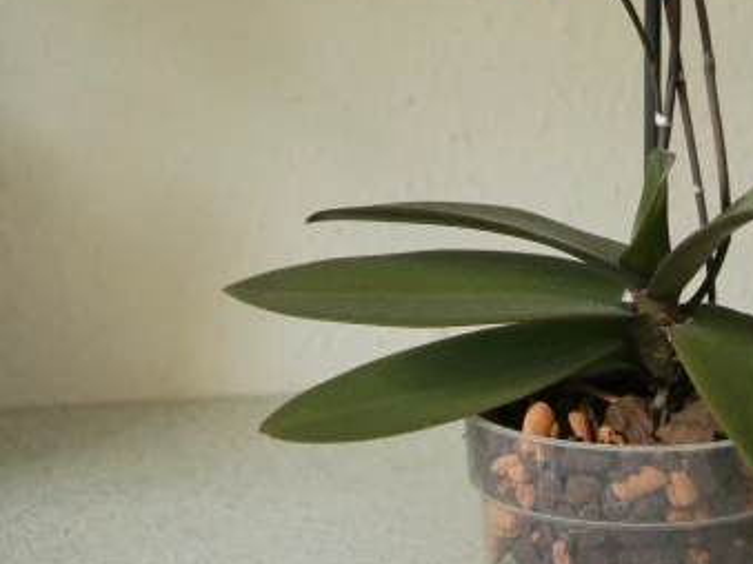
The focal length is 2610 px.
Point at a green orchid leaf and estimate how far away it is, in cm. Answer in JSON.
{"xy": [432, 289], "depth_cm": 98.9}
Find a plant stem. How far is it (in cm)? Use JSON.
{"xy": [680, 85], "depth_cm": 105.0}
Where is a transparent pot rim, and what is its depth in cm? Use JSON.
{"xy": [605, 451], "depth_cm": 97.0}
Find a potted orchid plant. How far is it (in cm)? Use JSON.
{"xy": [578, 311], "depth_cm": 98.6}
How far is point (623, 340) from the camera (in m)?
1.004
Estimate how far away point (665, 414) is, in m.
1.005
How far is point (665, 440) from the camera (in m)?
0.987
